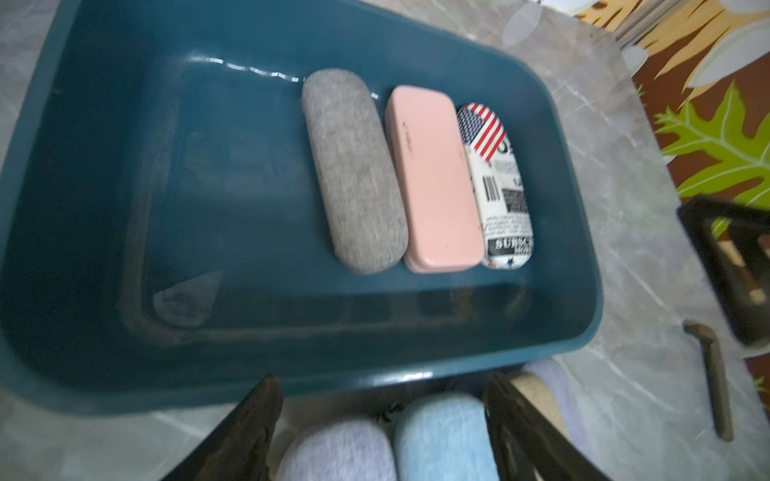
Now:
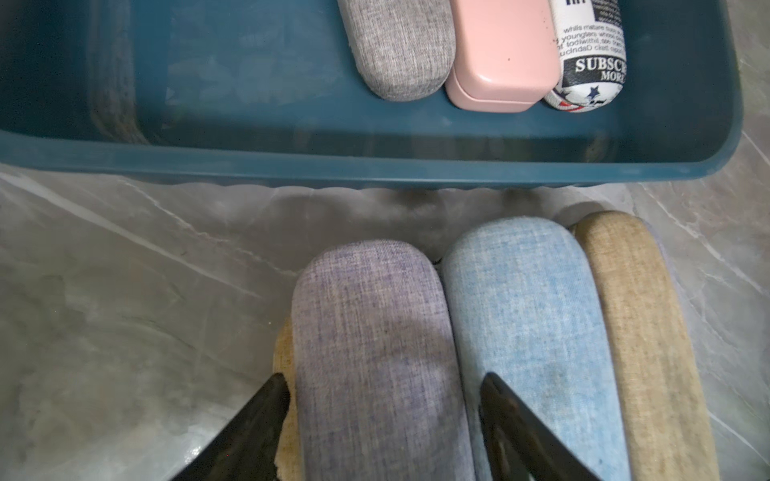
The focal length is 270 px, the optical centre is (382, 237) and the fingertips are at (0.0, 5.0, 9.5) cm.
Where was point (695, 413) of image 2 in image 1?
out of view
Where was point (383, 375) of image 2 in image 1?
out of view
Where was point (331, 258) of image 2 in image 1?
[308, 446]
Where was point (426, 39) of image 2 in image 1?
[386, 239]
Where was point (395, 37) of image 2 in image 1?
[363, 239]
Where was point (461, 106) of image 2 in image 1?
[416, 272]
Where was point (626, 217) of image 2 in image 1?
[528, 380]
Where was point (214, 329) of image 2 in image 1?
out of view
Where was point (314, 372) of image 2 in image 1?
out of view
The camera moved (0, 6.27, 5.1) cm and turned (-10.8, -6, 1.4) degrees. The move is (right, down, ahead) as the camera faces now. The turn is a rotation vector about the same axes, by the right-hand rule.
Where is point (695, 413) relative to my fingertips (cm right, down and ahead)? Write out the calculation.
Same point in image 1: out of view, so can't triangulate
Depth by eye ≈ 11.9 cm
Right of the camera ≈ 13.8 cm
Down from the camera ≈ 7.3 cm
Offset = (right, down, depth) − fingertips = (13.8, 7.3, 11.9) − (0.0, 5.0, 9.5) = (13.8, 2.3, 2.4) cm
Would closing now pinch that exact spot? no
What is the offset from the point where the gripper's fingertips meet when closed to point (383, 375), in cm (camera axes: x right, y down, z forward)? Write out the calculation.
Same point in image 1: out of view, so can't triangulate
Depth by eye ≈ 9.2 cm
Right of the camera ≈ 0.0 cm
Down from the camera ≈ 4.4 cm
Offset = (right, down, depth) − fingertips = (0.0, 4.4, 9.2) − (0.0, 5.0, 9.5) = (0.0, -0.6, -0.3) cm
Would closing now pinch that exact spot? yes
